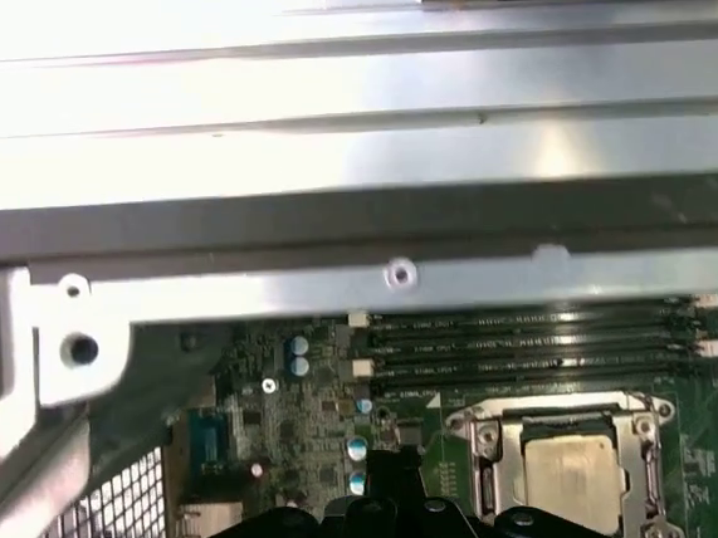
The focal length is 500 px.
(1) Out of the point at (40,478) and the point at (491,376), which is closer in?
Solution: Of the point at (40,478) and the point at (491,376), the one in front from the camera's view is the point at (40,478).
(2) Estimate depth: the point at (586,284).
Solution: The point at (586,284) lies at roughly 7.6 cm from the camera.
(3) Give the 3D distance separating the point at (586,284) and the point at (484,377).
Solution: The Euclidean distance from the point at (586,284) to the point at (484,377) measures 15.2 cm.
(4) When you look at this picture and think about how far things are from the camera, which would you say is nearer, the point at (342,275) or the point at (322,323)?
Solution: Between the point at (342,275) and the point at (322,323), the lens is nearest to the point at (342,275).
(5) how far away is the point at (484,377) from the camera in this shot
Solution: The photo places the point at (484,377) at a depth of 22.0 cm.
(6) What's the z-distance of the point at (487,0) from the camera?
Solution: The camera is separated from the point at (487,0) by 25.7 cm.
